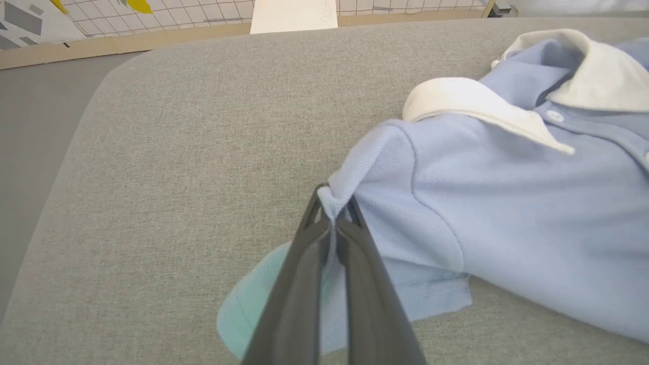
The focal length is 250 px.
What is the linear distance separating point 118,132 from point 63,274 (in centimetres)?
13.2

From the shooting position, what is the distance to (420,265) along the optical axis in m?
0.14

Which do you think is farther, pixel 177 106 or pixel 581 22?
pixel 581 22

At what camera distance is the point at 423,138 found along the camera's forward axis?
11.9 centimetres

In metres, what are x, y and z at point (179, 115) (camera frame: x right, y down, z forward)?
(-0.137, -0.054, 0.234)

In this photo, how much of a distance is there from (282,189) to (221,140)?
7.5 cm

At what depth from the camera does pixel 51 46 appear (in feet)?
2.58

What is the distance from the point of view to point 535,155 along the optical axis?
0.497 feet

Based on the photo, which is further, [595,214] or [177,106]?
[177,106]

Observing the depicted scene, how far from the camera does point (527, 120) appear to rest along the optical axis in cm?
14.8

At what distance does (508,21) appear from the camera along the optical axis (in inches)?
10.61

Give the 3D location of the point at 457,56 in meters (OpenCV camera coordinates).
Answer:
(0.134, -0.116, 0.242)

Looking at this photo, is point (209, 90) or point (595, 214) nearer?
point (595, 214)

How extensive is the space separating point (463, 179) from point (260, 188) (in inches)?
5.39

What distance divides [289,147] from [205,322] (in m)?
0.14

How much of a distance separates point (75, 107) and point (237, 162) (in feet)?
3.13

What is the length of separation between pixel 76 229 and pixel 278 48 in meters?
0.25

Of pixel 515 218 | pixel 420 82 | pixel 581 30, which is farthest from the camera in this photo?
pixel 581 30

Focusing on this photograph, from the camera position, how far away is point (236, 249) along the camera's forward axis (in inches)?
6.82

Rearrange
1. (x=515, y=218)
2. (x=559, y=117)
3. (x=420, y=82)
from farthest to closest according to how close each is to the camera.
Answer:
(x=420, y=82)
(x=559, y=117)
(x=515, y=218)

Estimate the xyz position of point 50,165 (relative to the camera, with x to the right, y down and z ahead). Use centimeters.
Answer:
(-79.0, -1.9, 68.0)

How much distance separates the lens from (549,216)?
145 millimetres

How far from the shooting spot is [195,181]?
0.654ft
